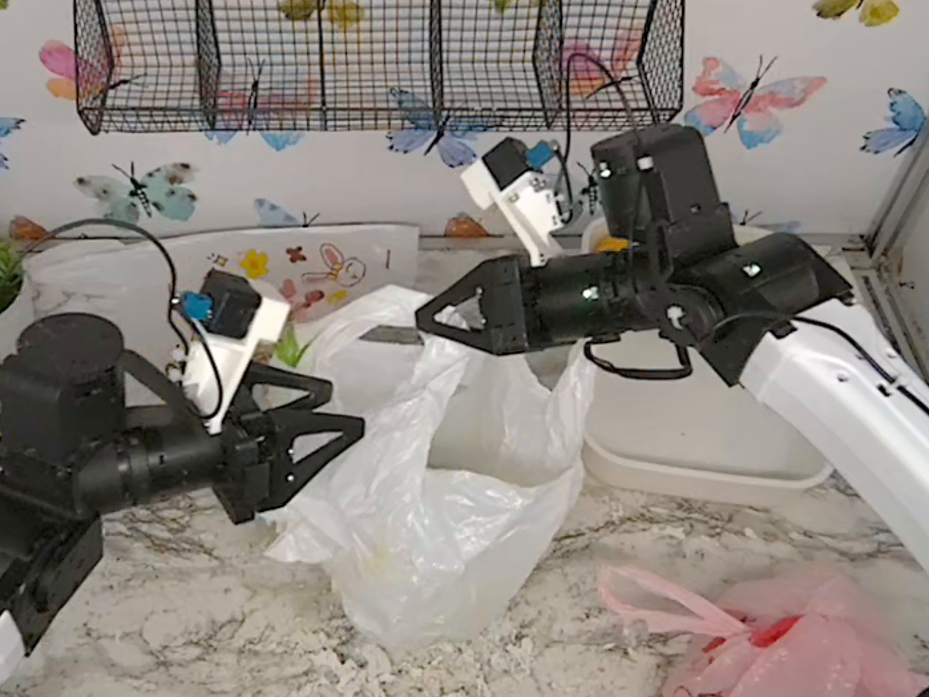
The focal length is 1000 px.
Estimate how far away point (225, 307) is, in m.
0.577
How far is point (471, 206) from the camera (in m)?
0.701
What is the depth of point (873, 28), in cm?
104.6
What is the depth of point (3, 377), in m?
0.523
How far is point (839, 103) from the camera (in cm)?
112.2
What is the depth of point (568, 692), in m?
0.886
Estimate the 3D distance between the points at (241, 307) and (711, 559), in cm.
60.4
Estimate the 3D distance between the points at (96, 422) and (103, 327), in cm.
5.3
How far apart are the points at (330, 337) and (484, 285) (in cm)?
13.7
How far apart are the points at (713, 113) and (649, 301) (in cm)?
63.7
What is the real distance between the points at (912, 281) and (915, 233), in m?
0.060
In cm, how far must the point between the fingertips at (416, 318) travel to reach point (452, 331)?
3.8
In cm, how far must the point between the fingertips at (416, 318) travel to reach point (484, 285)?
6.8
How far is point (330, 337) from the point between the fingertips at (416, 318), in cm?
7.1
